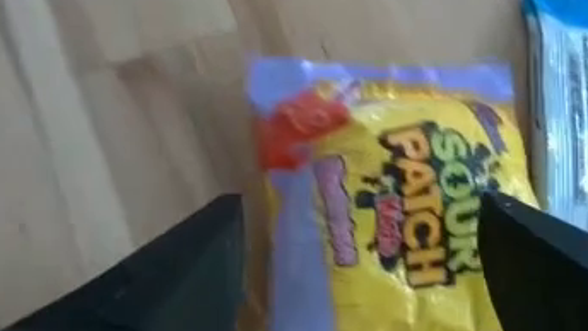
The surface at (x=498, y=207) lies at roughly ninety-seven millimetres from the camera.
The surface at (x=515, y=125) lies at roughly one hundred forty-nine millimetres from the camera.
The surface at (x=385, y=200) lies at roughly one hundred thirty millimetres from the camera.
The surface at (x=313, y=40) lies at roughly one hundred fifty-three millimetres from the camera.
The surface at (x=380, y=45) lies at roughly one hundred fifty-seven millimetres from the camera.
The surface at (x=537, y=328) lies at roughly eighty-four millimetres from the camera.
The camera depth at the surface at (x=204, y=159) is one hundred forty millimetres.
